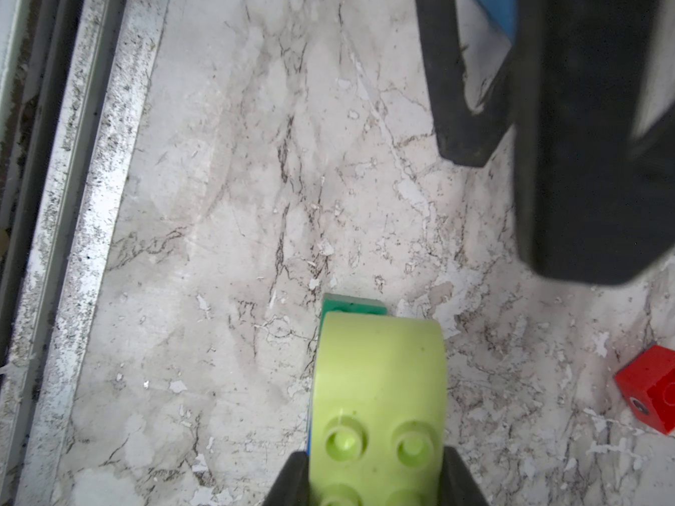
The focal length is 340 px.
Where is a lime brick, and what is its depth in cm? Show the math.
Pixel: (378, 403)
Opposite edges: (311, 419), (443, 430)
Size in pixels = sqrt((443 - 311)^2 + (430 - 419)^2) = 132 px
Actual size: about 3.0 cm
Depth = focal length * actual size / size in pixels = 340 * 3.0 / 132 = 7.7 cm
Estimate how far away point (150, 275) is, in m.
0.17
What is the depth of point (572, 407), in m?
0.20
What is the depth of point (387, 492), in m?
0.08
